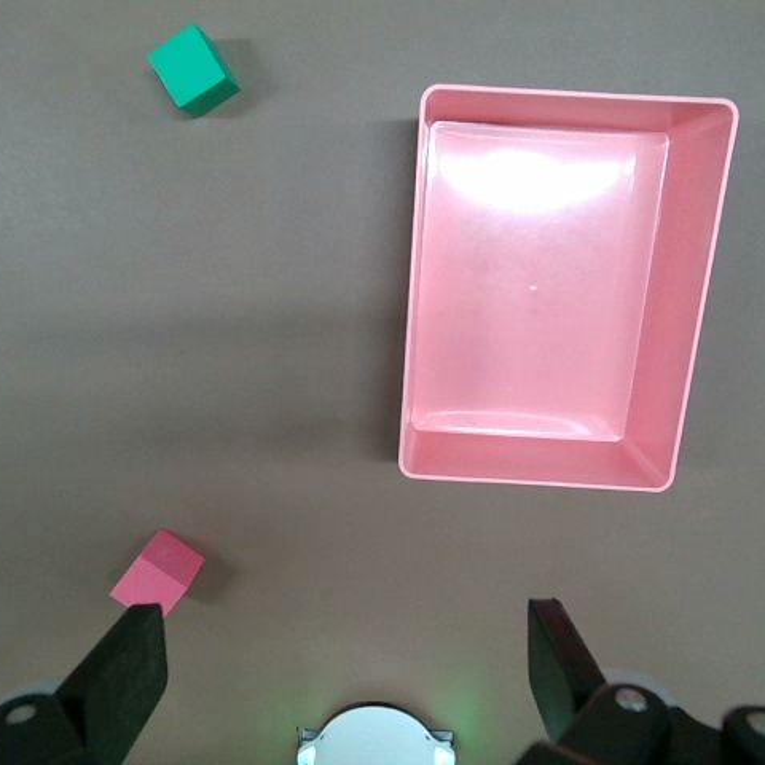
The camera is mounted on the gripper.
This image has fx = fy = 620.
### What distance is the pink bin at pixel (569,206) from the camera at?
That's 57.5 cm.

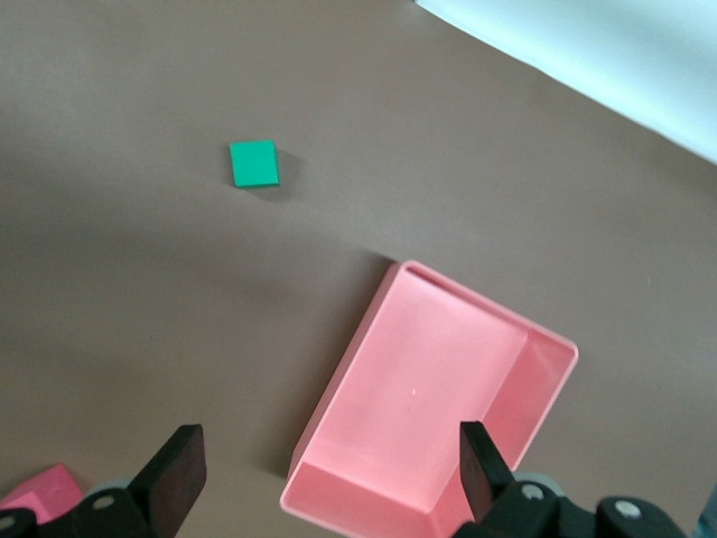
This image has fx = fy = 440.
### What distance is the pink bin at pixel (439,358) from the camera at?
That's 59.4 cm.

